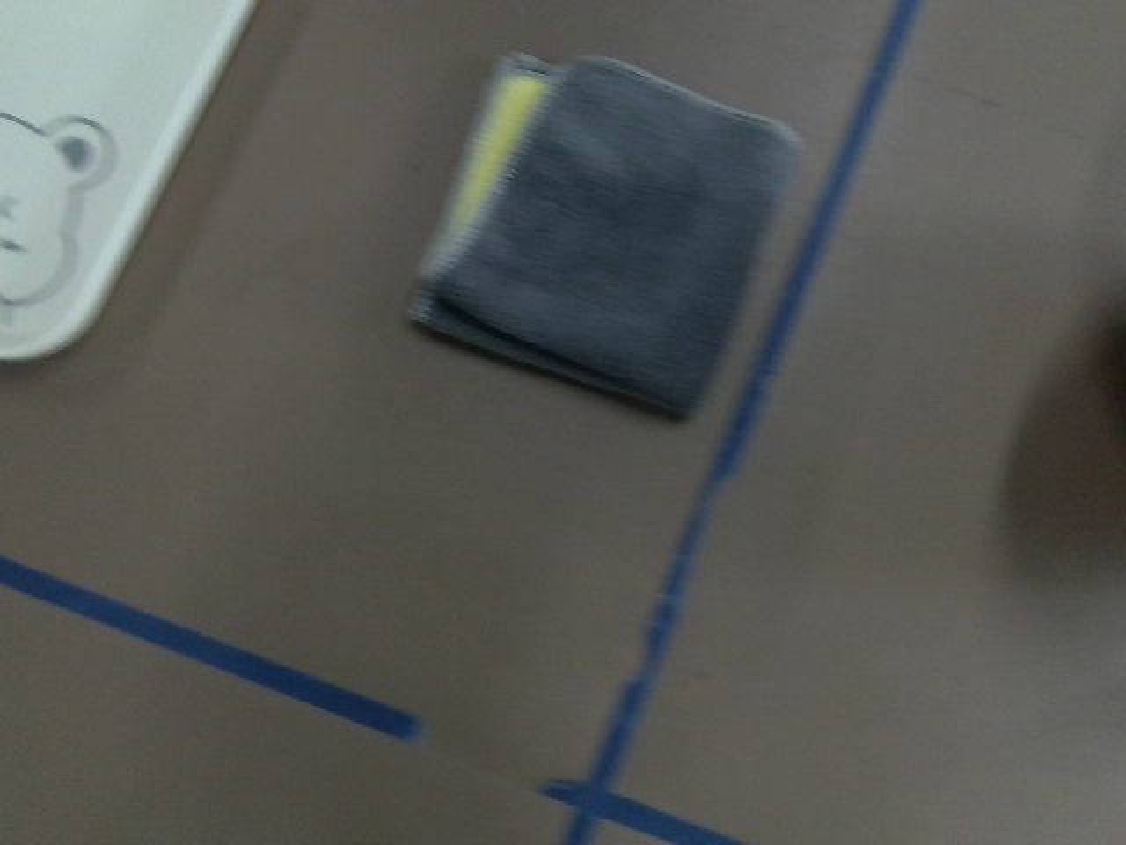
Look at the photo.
The grey cloth at pixel (606, 231) is approximately 12.5 centimetres in width.
